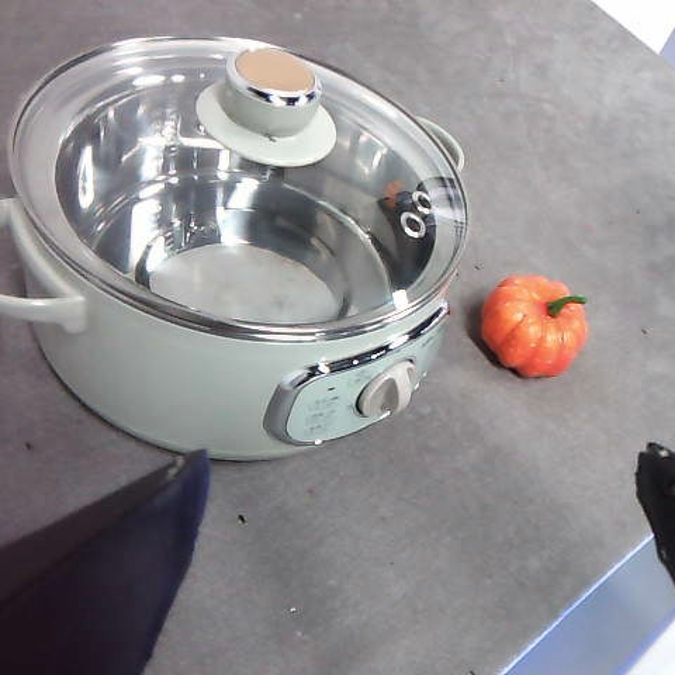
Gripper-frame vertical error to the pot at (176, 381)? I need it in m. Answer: down: 0.056 m
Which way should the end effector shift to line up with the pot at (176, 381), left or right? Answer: left
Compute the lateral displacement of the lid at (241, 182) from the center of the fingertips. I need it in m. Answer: left: 0.132 m
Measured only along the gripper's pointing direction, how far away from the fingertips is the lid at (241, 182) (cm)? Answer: 35.0 cm
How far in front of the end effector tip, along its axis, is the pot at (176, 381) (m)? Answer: 0.167 m
